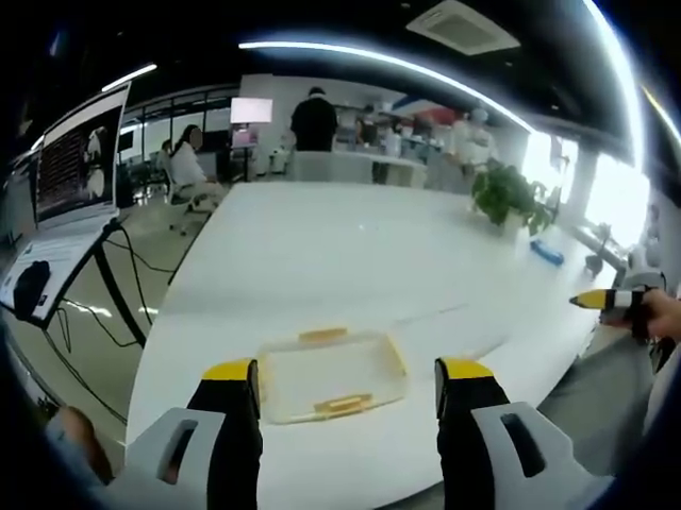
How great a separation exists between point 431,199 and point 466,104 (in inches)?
190.50

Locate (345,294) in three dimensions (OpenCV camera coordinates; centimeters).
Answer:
(-0.3, 6.6, 38.6)

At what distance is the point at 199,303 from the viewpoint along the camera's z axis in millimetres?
317

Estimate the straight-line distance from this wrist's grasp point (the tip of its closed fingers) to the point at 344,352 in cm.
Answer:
17.5

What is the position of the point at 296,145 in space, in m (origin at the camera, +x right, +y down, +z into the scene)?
(-0.528, -1.168, 2.115)

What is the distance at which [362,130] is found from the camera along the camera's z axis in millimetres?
3670

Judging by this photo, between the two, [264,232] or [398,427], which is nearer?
[398,427]

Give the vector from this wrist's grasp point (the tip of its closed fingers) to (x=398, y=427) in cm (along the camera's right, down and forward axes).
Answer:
(5.9, 13.7, 6.7)

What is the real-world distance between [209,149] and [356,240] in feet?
12.948

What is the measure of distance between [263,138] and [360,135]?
5.762 ft

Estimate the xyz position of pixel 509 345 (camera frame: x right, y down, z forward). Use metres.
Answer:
(0.279, 0.153, 0.292)

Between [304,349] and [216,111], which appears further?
[216,111]

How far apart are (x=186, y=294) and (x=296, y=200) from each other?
1.906 ft

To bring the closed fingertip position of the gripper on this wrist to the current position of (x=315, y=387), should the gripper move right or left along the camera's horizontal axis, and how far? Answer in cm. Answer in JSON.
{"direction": "left", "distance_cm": 3.4}

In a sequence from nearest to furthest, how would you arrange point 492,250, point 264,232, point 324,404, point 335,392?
point 324,404 < point 335,392 < point 264,232 < point 492,250

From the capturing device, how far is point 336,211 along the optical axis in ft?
2.449

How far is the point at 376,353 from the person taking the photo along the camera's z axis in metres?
0.284

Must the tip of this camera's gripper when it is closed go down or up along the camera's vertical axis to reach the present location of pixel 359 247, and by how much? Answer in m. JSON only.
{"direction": "up", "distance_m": 0.074}

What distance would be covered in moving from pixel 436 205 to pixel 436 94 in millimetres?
4543

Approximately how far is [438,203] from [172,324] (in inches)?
45.50

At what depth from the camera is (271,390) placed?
21.8 centimetres

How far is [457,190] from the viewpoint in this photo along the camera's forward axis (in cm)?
155.9

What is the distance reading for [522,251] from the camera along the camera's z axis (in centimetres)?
66.9

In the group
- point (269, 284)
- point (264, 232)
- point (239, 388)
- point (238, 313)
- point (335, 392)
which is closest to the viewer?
point (239, 388)

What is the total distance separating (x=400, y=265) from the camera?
49.0 cm

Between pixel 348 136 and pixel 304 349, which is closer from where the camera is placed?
pixel 304 349

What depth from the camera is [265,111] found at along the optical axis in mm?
2198
